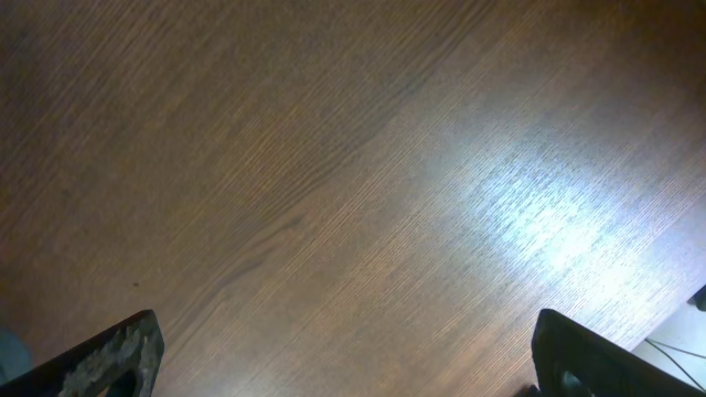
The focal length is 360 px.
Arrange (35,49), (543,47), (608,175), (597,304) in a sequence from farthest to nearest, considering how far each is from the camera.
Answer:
(597,304) → (608,175) → (543,47) → (35,49)

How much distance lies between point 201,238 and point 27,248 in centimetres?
14.0

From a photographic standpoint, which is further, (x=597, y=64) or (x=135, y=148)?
(x=597, y=64)

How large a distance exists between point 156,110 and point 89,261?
0.142 metres

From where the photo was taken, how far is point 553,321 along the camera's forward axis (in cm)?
8.6

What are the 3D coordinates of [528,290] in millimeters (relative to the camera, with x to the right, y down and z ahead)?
(181, 94, 359)

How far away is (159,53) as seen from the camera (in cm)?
27.1

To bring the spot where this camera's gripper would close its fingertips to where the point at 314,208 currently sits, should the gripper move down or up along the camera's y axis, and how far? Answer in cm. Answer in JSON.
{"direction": "up", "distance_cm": 2.5}

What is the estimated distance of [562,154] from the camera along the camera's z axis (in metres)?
0.328

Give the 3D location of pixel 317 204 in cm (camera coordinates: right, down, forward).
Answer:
(-2.8, 0.6, 31.3)

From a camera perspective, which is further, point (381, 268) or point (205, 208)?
point (381, 268)

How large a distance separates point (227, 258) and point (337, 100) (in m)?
0.166

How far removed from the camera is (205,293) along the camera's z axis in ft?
1.050

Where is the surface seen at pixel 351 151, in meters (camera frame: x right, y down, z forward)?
(0.001, -0.039, 0.305)

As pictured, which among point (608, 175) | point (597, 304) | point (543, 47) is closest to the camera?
point (543, 47)

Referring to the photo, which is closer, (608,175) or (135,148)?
(135,148)

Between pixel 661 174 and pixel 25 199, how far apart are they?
0.567 m

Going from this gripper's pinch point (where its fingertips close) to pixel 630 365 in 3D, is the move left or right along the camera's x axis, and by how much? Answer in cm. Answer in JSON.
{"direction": "right", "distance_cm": 5.2}

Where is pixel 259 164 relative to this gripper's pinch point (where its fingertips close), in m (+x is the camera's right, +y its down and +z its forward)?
(-0.075, -0.062, 0.204)

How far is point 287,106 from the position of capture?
0.291m

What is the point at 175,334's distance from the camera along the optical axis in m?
0.326

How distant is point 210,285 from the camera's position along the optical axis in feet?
1.045

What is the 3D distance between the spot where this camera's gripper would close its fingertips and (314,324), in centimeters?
26.2

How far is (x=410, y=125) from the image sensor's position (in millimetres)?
306

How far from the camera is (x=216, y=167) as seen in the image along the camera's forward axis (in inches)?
11.63

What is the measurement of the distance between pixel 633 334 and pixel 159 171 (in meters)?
0.507

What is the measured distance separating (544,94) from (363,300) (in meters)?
0.248
